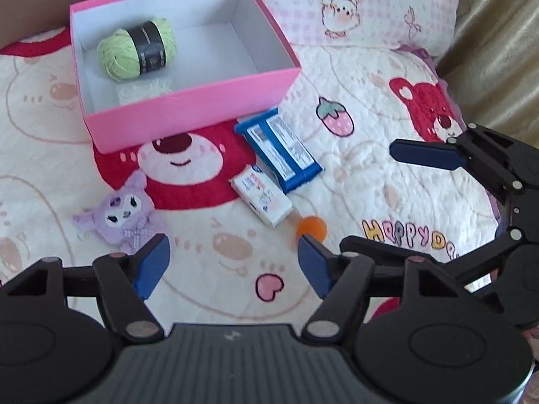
direction to move the blue packet to reach the green yarn ball, left or right: left
Carrying the green yarn ball to the pink box located at <236, 65> means a horizontal move to the right in the frame.
Vertical direction of the blue packet from the pink box located at <236, 65> in the frame: down
For the blue packet versus the green yarn ball in the camera frame, the vertical direction is down.
